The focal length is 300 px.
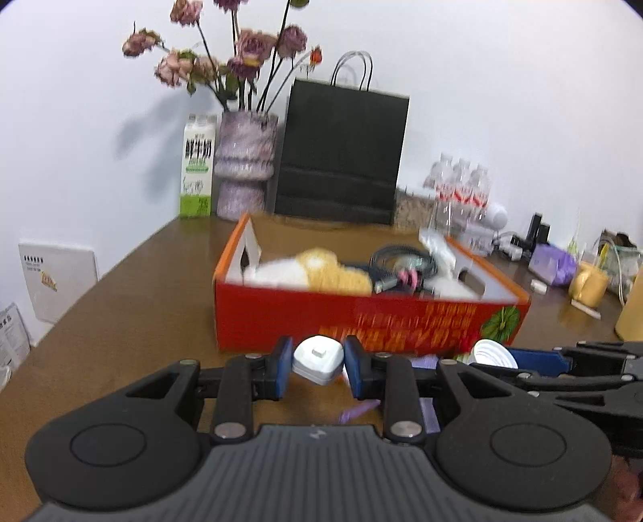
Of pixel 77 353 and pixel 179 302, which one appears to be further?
pixel 179 302

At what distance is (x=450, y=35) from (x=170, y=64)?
700 millimetres

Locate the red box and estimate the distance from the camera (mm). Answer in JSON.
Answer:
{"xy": [362, 317], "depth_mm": 248}

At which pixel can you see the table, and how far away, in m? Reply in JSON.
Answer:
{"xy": [121, 321], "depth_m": 0.259}

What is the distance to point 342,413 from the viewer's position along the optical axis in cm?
20.8

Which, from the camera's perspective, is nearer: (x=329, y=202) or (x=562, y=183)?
(x=329, y=202)

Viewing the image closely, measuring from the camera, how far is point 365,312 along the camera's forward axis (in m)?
0.245

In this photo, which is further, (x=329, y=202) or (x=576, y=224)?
(x=576, y=224)

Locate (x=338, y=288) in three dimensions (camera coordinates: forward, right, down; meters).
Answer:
(0.301, 0.019, 0.020)

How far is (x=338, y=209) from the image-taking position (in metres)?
0.639

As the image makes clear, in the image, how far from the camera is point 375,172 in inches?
24.14

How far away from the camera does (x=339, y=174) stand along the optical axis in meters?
0.614

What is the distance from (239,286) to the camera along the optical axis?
22.4 centimetres

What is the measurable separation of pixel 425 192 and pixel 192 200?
525mm

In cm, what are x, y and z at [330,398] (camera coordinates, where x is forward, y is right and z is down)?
(22.1, 0.9, 10.3)

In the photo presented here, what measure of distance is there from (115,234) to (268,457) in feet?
2.976

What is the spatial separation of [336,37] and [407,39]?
18.5 centimetres

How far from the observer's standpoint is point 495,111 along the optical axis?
66.3 centimetres

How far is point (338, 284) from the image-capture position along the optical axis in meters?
0.303
